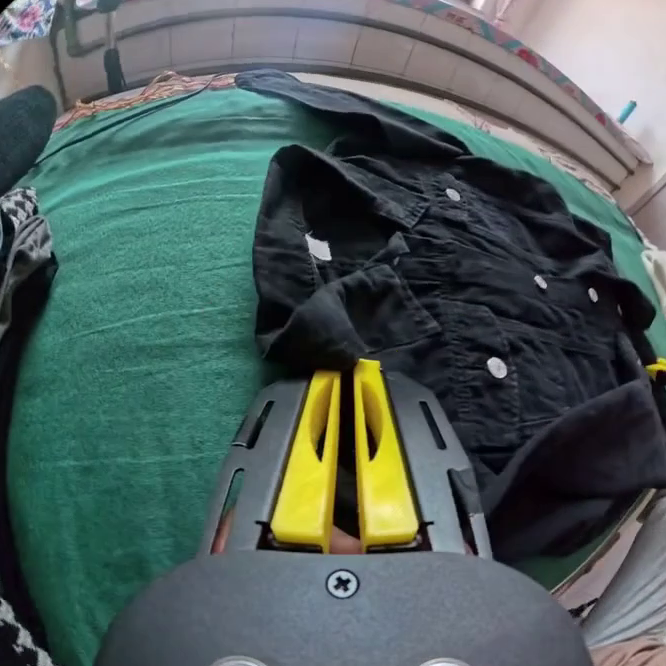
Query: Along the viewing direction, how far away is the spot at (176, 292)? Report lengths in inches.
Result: 6.6 in.
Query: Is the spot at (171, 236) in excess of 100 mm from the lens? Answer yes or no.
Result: Yes.
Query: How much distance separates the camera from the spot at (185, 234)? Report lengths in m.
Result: 0.189 m.
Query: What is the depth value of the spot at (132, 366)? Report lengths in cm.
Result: 14.4 cm.
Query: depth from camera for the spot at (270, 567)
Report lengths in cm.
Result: 4.3 cm.
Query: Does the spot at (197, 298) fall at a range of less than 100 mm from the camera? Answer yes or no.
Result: No.
